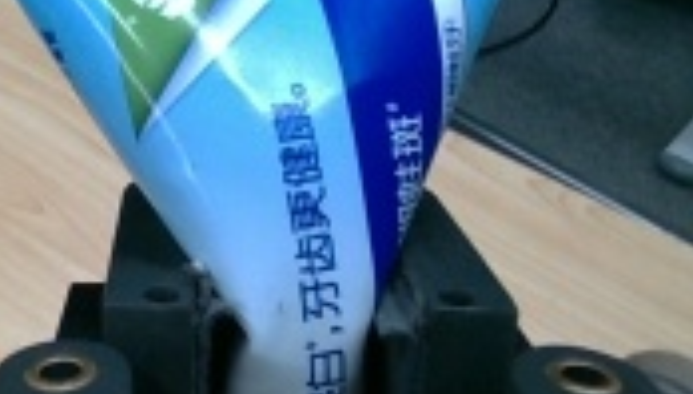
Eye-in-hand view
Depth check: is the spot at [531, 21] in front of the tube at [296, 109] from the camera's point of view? no
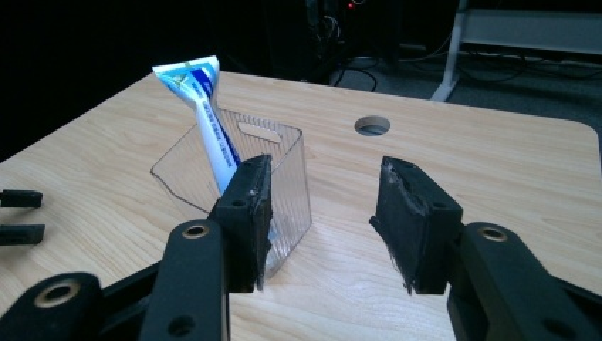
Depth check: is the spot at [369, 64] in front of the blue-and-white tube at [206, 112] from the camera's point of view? no
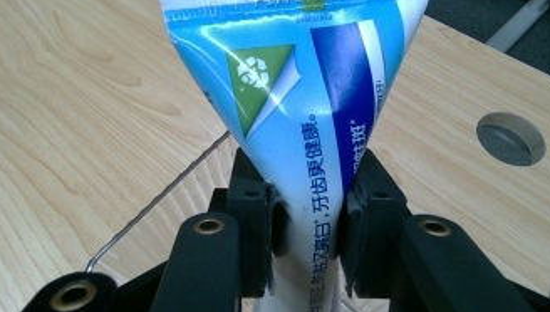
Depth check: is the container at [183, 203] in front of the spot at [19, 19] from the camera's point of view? yes
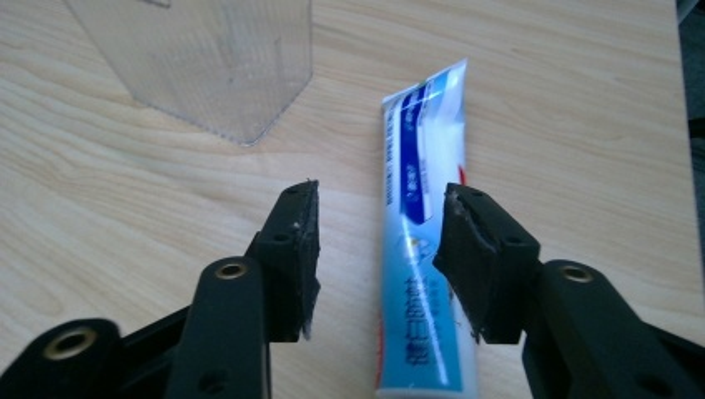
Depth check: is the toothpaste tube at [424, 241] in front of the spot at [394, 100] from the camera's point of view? yes
